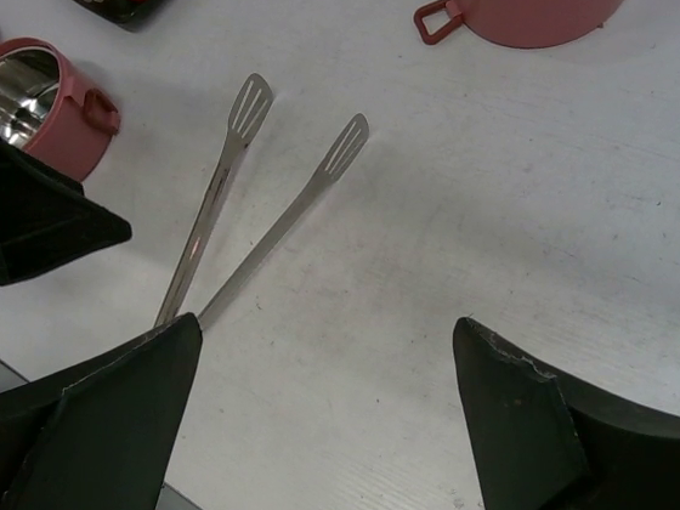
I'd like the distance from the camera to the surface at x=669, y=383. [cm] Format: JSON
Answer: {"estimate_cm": 29.6}
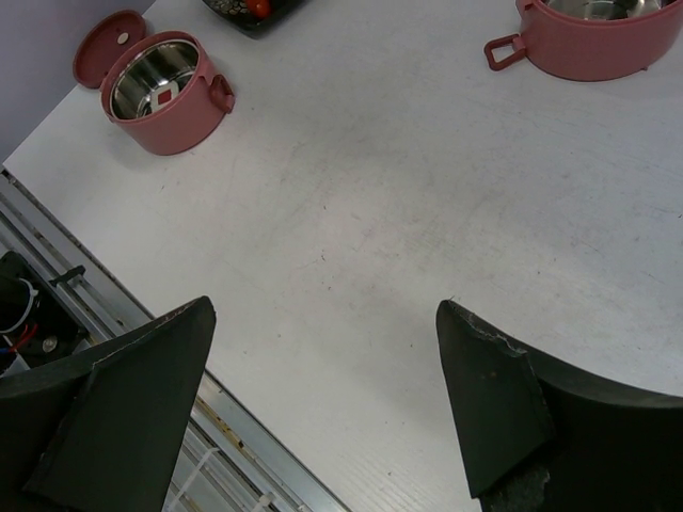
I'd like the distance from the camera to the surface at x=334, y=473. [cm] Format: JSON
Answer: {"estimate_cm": 34.1}
